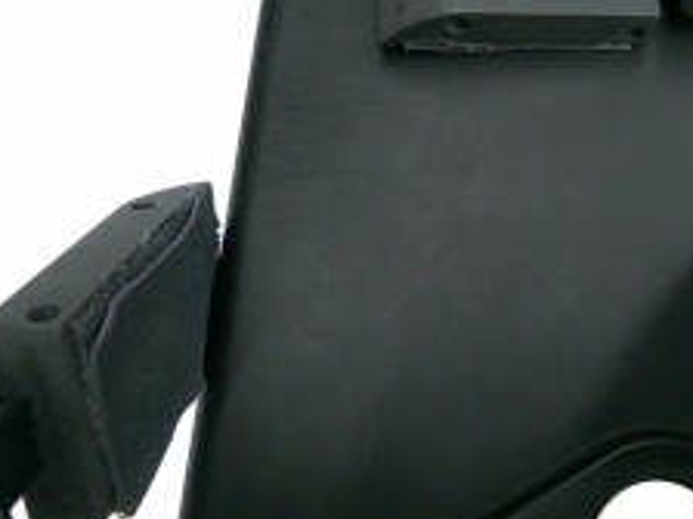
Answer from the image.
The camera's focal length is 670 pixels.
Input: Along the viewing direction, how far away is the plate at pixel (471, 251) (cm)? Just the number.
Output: 8.5
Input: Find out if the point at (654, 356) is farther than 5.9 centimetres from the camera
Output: Yes
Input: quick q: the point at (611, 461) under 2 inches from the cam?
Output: No
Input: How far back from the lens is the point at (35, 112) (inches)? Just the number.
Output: 8.2
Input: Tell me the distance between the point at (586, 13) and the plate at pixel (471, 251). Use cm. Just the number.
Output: 3.4
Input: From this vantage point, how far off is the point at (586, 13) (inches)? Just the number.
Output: 3.2
